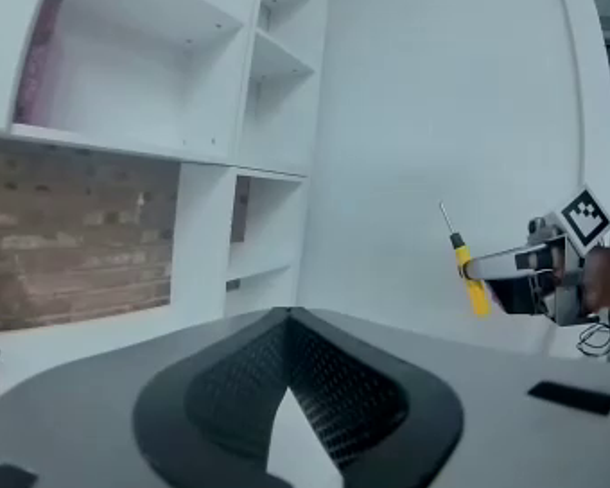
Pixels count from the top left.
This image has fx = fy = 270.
### Where in the image do you see the screwdriver, and how far from the camera (in inches)? Write "skip" for anything that's not in the picture.
(472, 275), 12.7 in

### camera to the spot at pixel (494, 17) distance pls
Give it in inches.
21.6

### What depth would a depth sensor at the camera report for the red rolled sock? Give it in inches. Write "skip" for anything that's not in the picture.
skip

